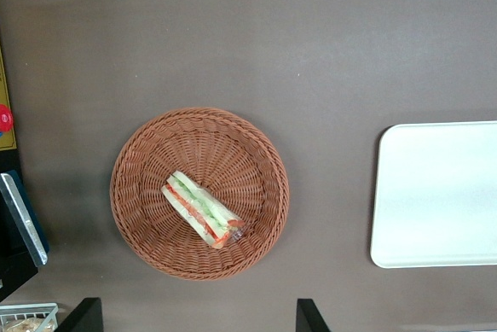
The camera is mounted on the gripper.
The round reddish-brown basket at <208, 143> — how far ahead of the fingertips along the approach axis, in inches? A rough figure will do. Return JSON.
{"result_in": 16}

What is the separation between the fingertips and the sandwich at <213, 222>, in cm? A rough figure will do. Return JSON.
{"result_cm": 33}

